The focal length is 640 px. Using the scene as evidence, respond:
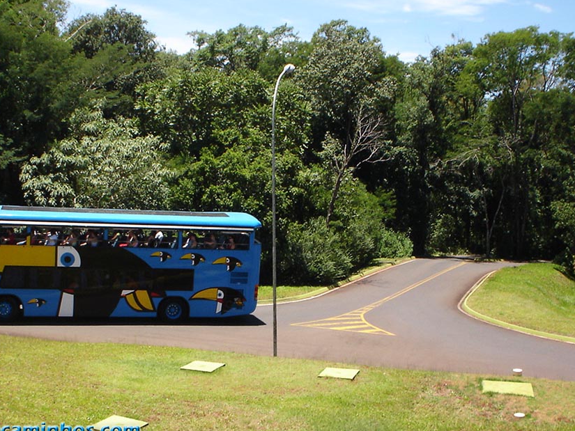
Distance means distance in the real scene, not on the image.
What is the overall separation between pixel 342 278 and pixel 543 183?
32349 mm

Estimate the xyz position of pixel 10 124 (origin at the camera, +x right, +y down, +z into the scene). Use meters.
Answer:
(-16.26, -5.37, 36.62)

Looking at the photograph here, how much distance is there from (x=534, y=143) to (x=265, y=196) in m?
35.7

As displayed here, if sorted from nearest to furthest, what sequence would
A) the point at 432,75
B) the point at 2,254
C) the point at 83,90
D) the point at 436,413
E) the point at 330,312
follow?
the point at 436,413
the point at 2,254
the point at 330,312
the point at 83,90
the point at 432,75

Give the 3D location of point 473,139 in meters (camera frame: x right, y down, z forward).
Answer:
(16.58, -6.79, 57.97)

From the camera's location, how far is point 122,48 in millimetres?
57050

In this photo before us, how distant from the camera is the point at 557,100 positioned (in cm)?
5619

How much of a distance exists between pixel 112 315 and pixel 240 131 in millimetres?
18356

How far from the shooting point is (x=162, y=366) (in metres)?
15.9

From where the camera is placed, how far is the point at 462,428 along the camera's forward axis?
12.0m

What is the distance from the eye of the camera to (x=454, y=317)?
28.5 meters

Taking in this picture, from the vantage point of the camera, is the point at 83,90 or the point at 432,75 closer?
the point at 83,90

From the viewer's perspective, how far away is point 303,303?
30535mm

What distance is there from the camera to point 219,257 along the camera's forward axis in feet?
76.2

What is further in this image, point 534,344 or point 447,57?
point 447,57

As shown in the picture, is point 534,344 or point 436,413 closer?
point 436,413

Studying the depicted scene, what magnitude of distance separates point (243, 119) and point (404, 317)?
57.5ft

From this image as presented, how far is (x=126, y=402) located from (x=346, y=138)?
45289 mm

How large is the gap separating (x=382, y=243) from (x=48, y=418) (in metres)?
42.6

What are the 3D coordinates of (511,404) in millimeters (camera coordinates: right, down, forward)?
(4668, 3938, 13633)

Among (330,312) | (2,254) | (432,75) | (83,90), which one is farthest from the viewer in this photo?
(432,75)

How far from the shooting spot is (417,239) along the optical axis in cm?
6179

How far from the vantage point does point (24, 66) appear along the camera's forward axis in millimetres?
35724
